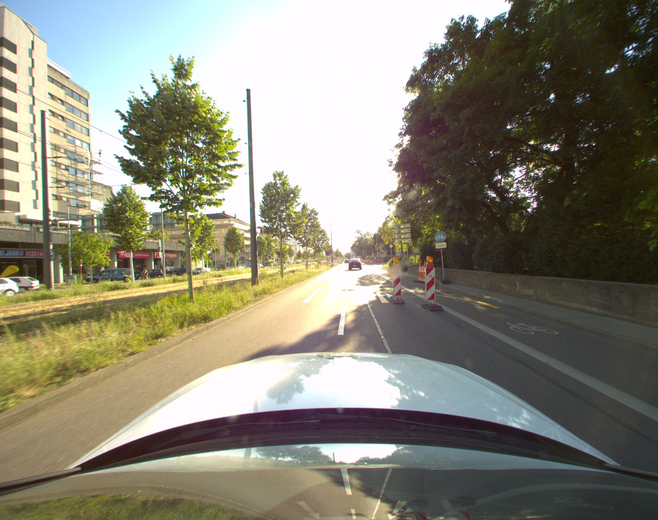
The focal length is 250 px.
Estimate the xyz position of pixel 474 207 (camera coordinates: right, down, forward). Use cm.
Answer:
(786, -279, 1372)

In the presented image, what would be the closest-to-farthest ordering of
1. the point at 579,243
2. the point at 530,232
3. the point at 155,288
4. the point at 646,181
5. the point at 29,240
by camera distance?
the point at 646,181 → the point at 579,243 → the point at 530,232 → the point at 155,288 → the point at 29,240

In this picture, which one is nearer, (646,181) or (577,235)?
(646,181)

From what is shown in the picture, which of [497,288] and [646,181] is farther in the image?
[497,288]

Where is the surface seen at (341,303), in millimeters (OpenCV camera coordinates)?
(293, 1585, 8882)

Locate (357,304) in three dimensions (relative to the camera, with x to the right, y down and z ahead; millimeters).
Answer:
(823, 1570, 8456)

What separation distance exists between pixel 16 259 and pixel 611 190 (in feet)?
177

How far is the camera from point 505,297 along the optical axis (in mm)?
8594

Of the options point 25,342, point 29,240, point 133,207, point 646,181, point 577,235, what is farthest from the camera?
point 29,240

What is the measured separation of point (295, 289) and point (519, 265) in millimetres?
10566

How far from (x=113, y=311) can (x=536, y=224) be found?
13.8 metres

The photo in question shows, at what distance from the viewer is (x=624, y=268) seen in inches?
255

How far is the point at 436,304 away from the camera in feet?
26.8

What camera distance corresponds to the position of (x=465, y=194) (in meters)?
10.3

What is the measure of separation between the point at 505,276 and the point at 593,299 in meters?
3.36

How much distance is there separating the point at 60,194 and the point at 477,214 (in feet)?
201

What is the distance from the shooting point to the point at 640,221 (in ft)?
20.2

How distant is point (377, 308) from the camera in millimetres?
7969

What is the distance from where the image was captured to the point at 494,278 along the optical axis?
9863 mm

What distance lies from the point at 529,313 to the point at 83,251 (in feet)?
130

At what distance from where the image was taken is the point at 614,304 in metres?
5.37

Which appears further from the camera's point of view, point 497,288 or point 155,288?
point 155,288

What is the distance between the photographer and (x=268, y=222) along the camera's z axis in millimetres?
16272
